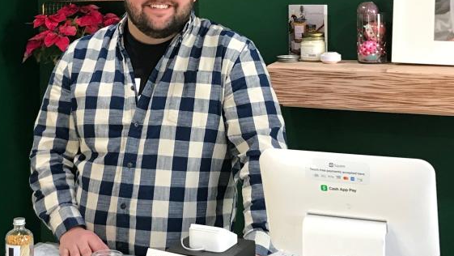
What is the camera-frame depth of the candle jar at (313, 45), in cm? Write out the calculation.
Edge pixels: (313, 32), (313, 61)
Physical span parallel to the image plane ≈ 11.3 cm
Span in pixels = 61 - 32 = 29 px
Focal length ≈ 760 px
Distance = focal length * physical span / span in pixels = 760 * 11.3 / 29 = 296.1 cm
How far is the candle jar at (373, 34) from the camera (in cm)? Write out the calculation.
Edge pixels: (377, 12), (379, 63)
Physical span parallel to the image plane ≈ 19.4 cm
Span in pixels = sqrt((379 - 377)^2 + (63 - 12)^2) = 51 px
Distance = focal length * physical span / span in pixels = 760 * 19.4 / 51 = 289.1 cm
